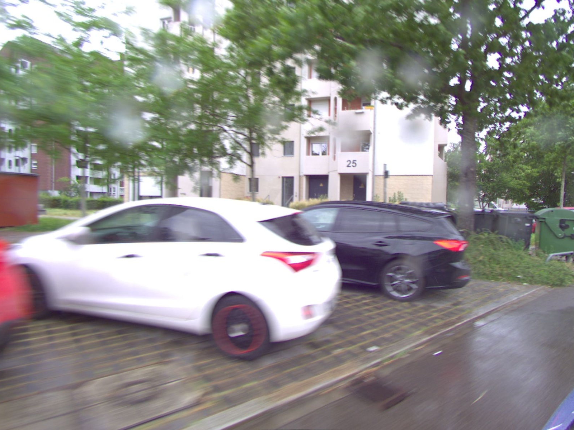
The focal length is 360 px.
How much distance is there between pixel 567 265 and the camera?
8386 millimetres

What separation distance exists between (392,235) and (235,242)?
291cm

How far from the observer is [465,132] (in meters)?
8.53

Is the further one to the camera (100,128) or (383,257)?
(100,128)

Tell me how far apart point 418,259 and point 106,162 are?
11997 millimetres

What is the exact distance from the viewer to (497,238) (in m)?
8.37

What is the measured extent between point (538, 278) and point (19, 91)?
9.17m

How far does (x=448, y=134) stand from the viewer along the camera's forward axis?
2696 centimetres

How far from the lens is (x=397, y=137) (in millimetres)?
23540

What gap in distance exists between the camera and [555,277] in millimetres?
6983

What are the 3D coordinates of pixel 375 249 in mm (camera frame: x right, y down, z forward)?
(1406, 525, 5616)

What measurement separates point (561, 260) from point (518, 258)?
271cm

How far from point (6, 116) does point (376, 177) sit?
2009 centimetres

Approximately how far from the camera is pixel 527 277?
6.95 meters

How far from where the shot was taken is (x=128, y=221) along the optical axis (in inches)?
153

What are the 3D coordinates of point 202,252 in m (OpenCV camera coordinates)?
(-0.82, 0.35, 3.54)

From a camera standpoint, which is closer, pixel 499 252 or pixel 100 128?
pixel 499 252

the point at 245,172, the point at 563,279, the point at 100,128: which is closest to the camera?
the point at 563,279

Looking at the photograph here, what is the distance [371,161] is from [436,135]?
7684 mm

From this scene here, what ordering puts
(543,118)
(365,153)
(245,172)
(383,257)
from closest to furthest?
1. (383,257)
2. (543,118)
3. (365,153)
4. (245,172)

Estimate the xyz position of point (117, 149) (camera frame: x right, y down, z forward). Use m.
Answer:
(-5.43, -2.02, 11.63)

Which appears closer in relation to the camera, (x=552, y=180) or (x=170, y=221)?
(x=170, y=221)

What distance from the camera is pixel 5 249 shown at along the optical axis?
306 cm
